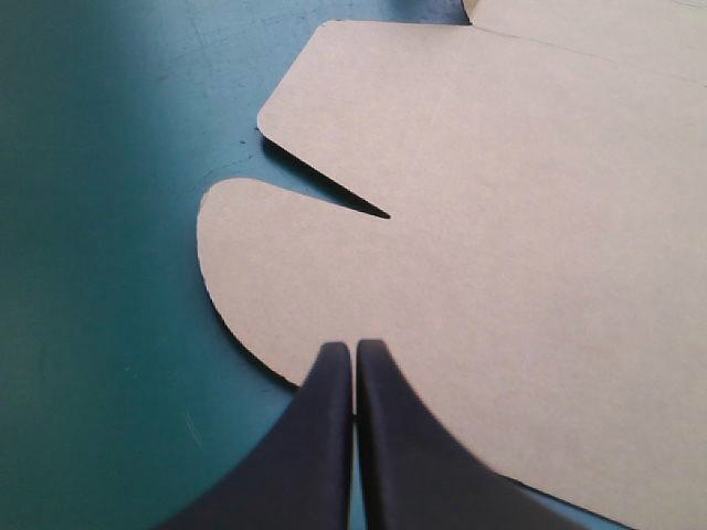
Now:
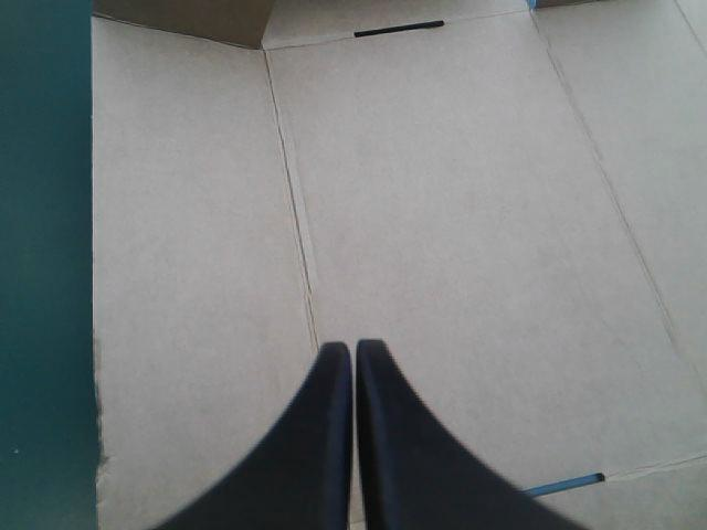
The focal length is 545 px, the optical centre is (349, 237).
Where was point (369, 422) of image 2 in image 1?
on the gripper
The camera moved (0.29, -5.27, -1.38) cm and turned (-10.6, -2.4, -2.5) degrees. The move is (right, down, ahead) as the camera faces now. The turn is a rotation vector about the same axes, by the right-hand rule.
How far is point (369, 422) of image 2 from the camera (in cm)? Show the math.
Match in image 1: it moves with the camera, so can't triangulate
Depth ≈ 8.6 cm
